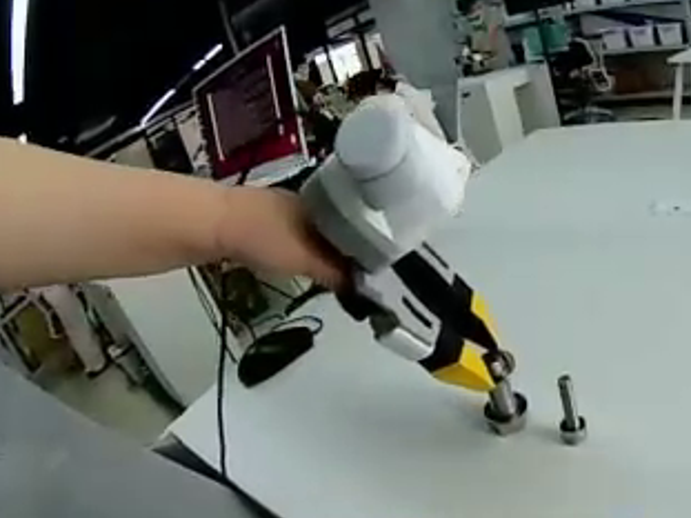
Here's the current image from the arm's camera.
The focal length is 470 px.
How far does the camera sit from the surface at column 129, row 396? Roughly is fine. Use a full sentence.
The depth of the surface at column 129, row 396 is 2.8 m.
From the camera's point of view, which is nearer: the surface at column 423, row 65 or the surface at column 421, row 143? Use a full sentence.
Between the surface at column 423, row 65 and the surface at column 421, row 143, the one closer to the camera is the surface at column 421, row 143.
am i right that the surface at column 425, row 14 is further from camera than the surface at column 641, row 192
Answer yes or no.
Yes.
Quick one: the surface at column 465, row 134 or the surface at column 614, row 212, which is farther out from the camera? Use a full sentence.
Of the surface at column 614, row 212 and the surface at column 465, row 134, the more remote from the camera is the surface at column 465, row 134.
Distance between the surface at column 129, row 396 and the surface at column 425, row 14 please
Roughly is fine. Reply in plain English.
Straight-line distance, the surface at column 129, row 396 to the surface at column 425, row 14: 5.1 m.
